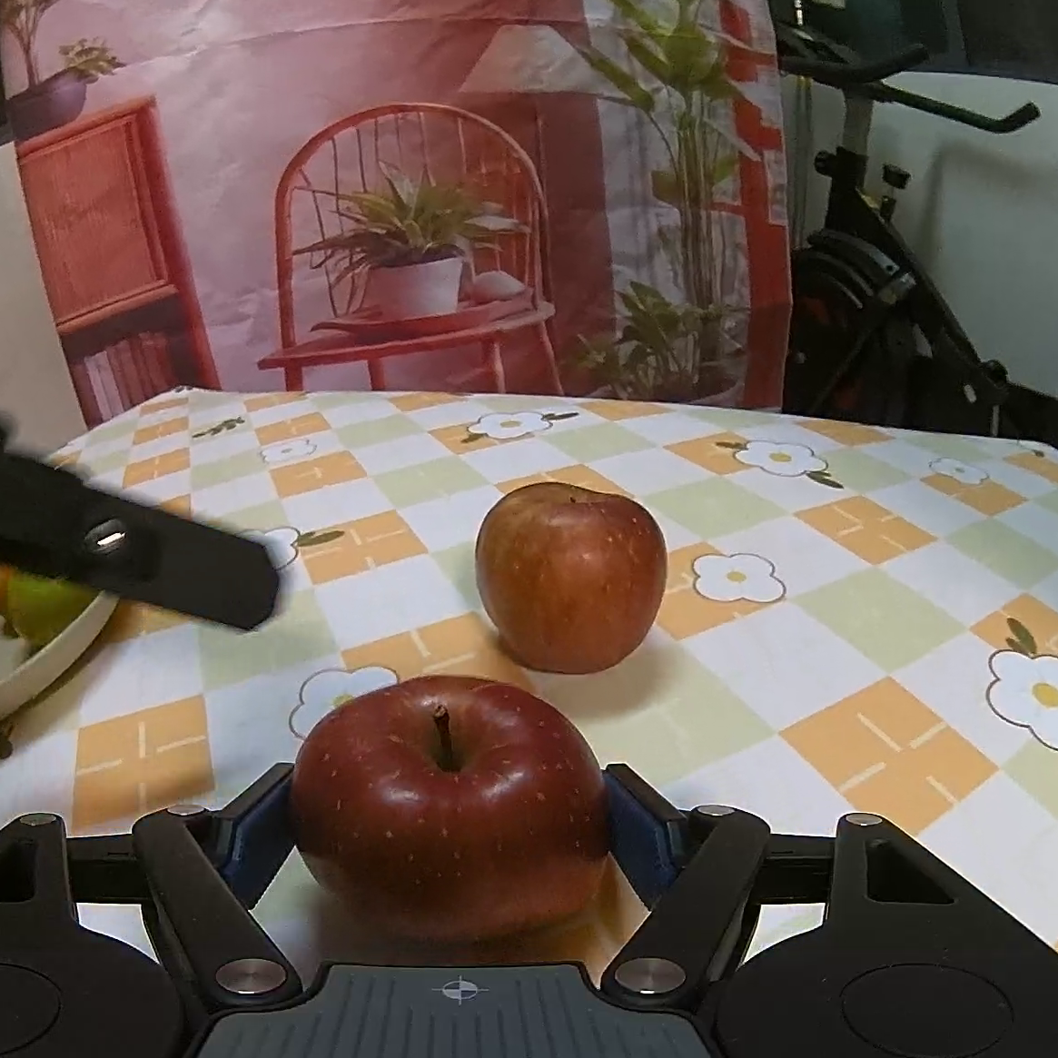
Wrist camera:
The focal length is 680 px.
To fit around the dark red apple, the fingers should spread 0.058 m.
